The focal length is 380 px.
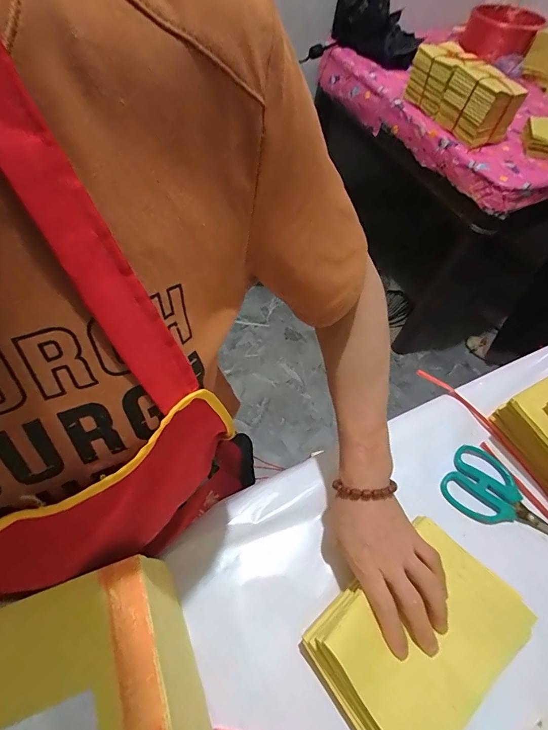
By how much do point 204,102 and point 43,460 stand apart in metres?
0.175

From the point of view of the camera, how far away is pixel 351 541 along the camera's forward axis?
1.140 ft

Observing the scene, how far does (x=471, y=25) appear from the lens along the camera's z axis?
5.157ft

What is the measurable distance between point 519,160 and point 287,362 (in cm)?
103.0

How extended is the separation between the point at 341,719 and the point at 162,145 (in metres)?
0.454

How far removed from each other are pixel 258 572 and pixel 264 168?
1.251 ft

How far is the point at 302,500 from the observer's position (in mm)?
426

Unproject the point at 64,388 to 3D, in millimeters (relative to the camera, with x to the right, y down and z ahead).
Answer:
(-93, 10, 167)

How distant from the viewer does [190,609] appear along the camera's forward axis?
0.375 metres

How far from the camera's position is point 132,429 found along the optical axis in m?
0.189

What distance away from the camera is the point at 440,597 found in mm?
327

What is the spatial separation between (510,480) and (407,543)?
0.664 feet

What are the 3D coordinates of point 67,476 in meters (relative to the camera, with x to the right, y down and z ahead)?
(-0.102, 0.055, 0.186)

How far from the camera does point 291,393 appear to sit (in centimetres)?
154.5

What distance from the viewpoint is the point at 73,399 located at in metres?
0.171

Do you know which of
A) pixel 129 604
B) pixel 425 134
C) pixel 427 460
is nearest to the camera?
pixel 129 604

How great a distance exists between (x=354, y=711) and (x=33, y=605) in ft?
0.886

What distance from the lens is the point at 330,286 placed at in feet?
0.898

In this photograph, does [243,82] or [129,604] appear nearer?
[243,82]

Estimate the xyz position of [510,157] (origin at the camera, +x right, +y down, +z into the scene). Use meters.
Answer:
(0.686, -0.604, 1.095)

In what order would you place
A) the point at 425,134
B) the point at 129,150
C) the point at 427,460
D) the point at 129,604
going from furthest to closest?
the point at 425,134, the point at 427,460, the point at 129,604, the point at 129,150

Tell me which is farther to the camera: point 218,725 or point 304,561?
point 304,561
